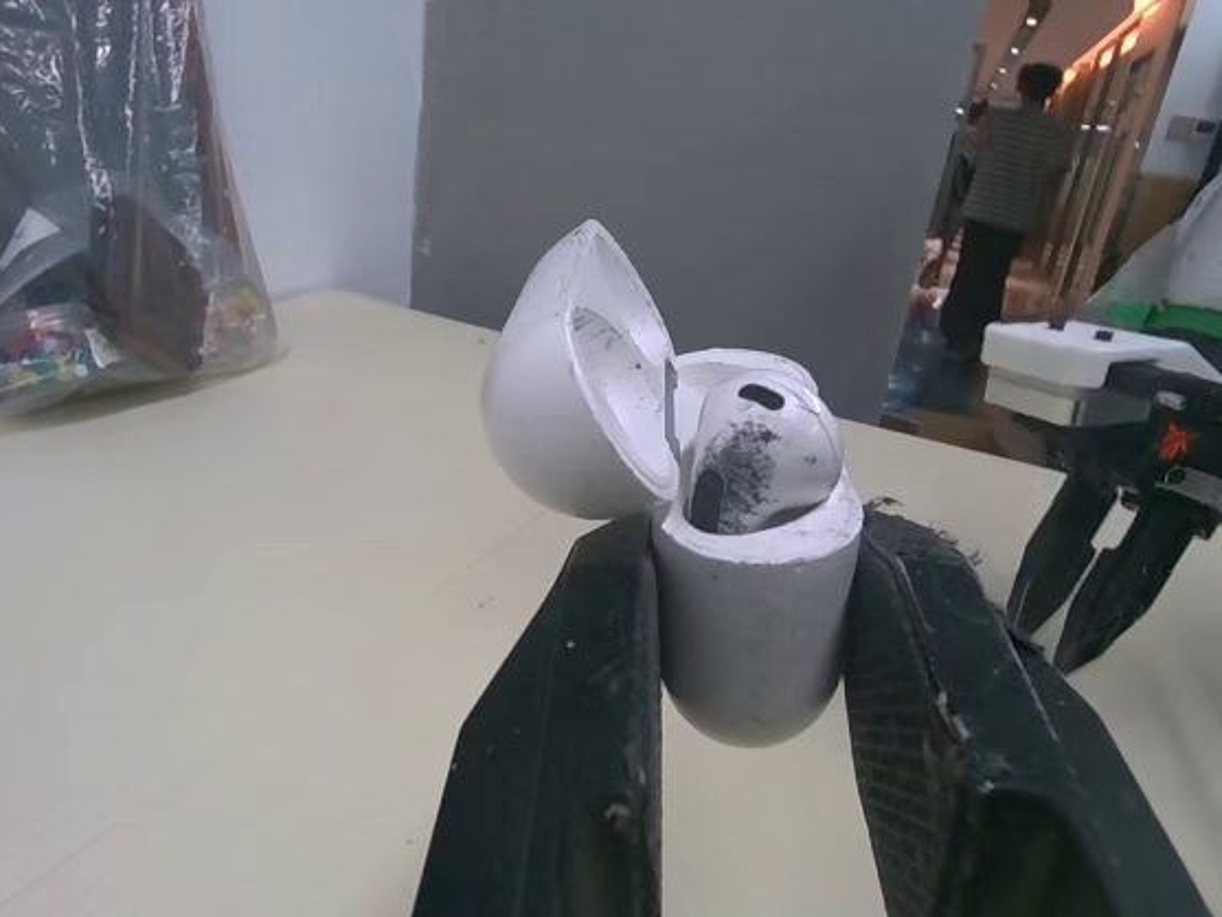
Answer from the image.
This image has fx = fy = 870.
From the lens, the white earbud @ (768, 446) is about 8.0 cm away.
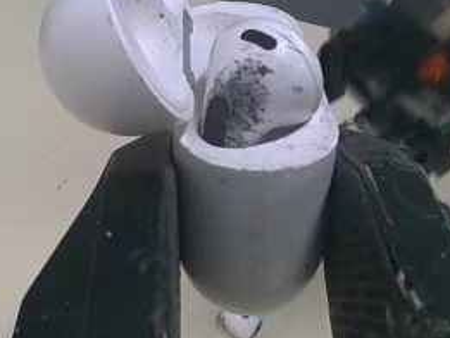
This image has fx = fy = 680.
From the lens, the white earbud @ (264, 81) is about 8.2 cm away.
